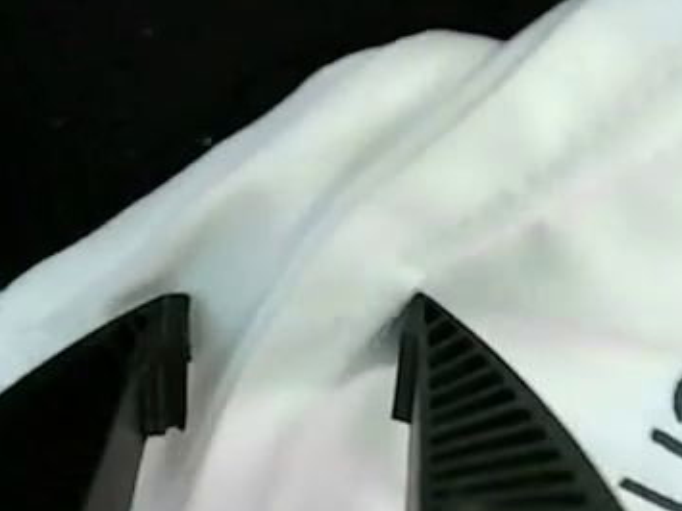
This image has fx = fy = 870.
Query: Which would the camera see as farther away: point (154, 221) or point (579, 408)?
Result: Point (579, 408) is the farther one.
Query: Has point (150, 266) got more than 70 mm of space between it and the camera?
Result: Yep.
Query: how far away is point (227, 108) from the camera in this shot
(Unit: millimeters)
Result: 123 mm or so.
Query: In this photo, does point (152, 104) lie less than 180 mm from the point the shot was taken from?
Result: Yep.
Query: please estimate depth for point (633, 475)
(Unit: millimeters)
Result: Approximately 164 mm.
